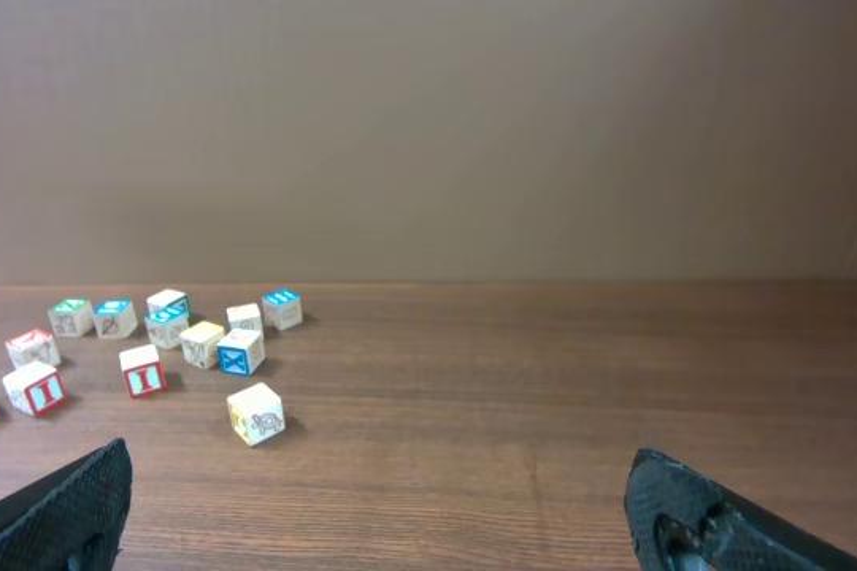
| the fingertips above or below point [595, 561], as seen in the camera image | above |
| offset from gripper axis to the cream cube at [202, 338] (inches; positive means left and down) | 6.4, 6.6 |
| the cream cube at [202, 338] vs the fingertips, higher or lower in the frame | higher |
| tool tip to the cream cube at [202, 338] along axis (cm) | 33.2 |
